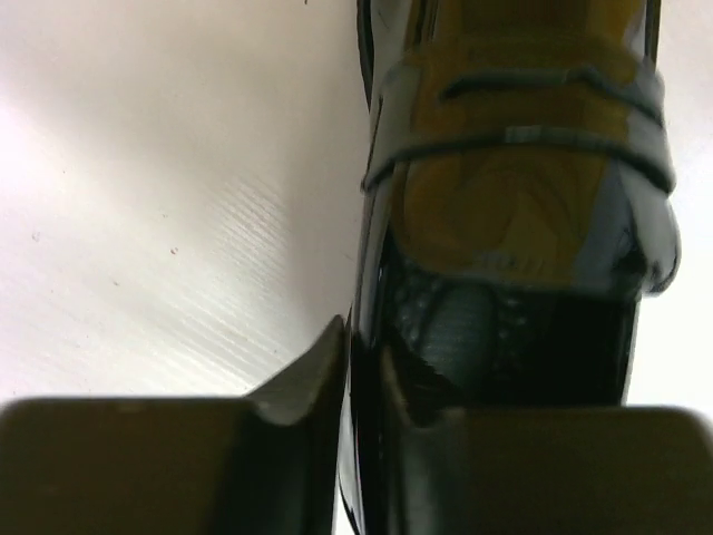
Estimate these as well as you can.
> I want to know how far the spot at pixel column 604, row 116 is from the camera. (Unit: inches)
Approximately 4.0 in.
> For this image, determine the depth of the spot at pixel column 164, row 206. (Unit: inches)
Approximately 6.9 in.
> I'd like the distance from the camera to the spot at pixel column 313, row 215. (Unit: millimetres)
Approximately 184 mm.
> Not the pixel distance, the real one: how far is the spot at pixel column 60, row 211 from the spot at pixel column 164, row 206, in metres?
Approximately 0.040 m.
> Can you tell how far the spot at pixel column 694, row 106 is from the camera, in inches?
Approximately 7.2 in.
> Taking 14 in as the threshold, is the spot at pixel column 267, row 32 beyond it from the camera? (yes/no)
No.
